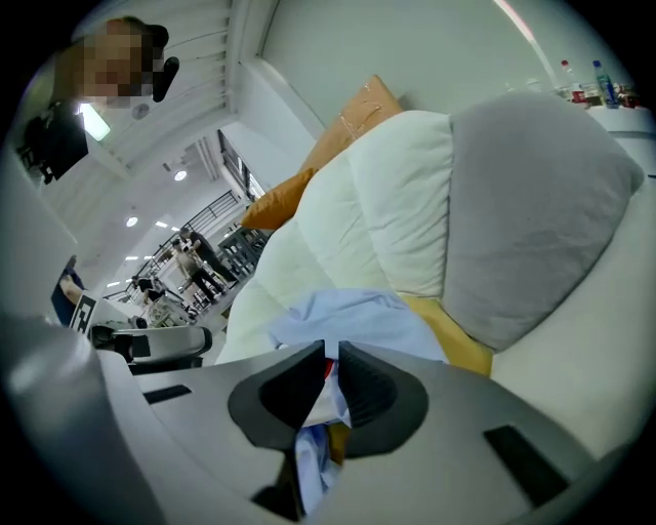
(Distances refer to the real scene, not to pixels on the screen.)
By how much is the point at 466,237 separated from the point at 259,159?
339.3 centimetres

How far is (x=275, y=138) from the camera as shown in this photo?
1.73 meters

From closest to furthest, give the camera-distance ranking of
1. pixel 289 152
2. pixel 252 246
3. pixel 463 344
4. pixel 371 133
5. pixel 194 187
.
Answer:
pixel 463 344 → pixel 371 133 → pixel 289 152 → pixel 252 246 → pixel 194 187

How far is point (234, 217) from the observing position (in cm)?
528.5

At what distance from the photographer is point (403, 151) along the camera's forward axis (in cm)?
20.5

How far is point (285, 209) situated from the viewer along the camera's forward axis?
645 mm

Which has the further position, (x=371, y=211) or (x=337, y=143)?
(x=337, y=143)

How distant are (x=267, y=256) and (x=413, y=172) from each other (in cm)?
47.4

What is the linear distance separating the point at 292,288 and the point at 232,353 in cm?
25.3

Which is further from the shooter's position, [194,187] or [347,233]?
[194,187]

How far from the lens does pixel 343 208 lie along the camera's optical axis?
1.130 feet

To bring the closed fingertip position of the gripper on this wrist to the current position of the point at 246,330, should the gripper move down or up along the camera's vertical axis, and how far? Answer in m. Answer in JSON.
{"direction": "down", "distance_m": 0.133}

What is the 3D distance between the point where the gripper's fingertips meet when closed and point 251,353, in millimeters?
338

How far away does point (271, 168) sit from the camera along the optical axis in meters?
2.42

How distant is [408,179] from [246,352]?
50.8cm

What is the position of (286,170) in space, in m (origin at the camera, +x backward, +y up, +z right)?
(-2.125, 1.456, -0.675)

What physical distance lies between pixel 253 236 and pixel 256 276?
2.68m

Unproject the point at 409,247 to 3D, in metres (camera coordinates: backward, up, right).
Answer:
(-0.242, 0.028, 0.135)

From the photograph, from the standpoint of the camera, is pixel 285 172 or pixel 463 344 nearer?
pixel 463 344

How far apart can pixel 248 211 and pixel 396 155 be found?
2.071ft

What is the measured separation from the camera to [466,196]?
148 millimetres

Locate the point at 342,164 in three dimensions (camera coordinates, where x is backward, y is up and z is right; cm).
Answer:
(-35.0, 25.4, 3.3)

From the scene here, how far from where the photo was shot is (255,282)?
1.675 feet

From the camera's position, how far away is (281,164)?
6.938 ft

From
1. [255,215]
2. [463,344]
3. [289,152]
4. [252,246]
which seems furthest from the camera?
[252,246]

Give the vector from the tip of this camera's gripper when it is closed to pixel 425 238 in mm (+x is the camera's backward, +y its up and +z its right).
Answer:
(-113, 94, 160)

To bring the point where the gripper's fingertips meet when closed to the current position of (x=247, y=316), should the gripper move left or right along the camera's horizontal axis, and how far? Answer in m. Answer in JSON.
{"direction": "left", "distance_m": 0.240}
